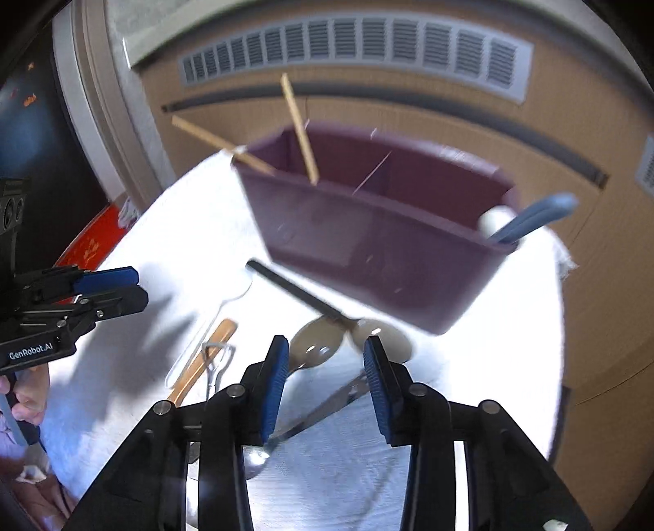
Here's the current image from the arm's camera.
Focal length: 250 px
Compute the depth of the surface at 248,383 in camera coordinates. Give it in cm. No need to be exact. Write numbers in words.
Eight centimetres.

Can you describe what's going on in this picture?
Black gripper jaws with blue pads reach toward spoons and other utensils lying on a white surface, in front of a purple bin holding a few more items.

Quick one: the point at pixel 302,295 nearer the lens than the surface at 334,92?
Yes.

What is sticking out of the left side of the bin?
Two thin wooden sticks, like chopsticks

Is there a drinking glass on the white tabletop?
No, there isn't.

